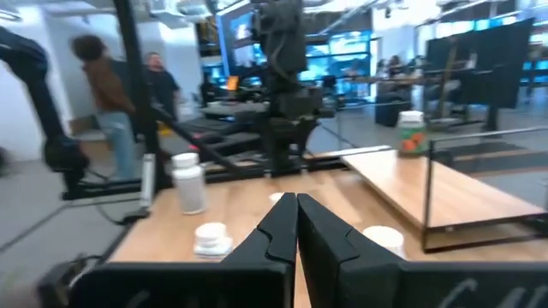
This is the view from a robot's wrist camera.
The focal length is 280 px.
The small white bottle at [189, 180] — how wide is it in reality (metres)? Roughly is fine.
about 0.06 m
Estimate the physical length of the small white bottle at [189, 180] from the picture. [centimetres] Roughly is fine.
about 14 cm
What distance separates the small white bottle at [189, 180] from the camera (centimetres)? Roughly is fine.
about 60 cm
